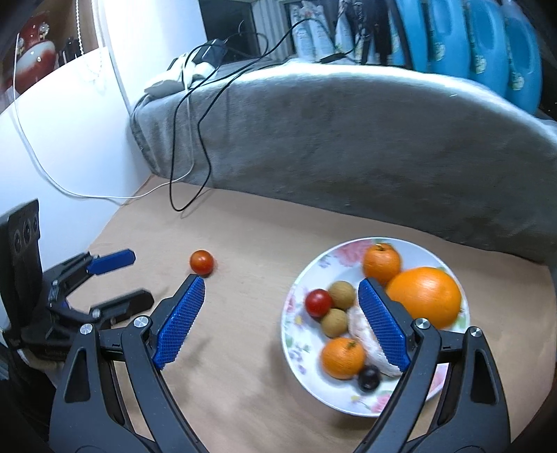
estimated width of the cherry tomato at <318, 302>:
2.6 cm
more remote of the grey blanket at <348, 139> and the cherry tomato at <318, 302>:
the grey blanket
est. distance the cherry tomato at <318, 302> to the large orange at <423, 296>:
8.9 cm
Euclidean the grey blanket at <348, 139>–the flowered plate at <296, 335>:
20.1 cm
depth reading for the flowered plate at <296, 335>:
16.6 cm
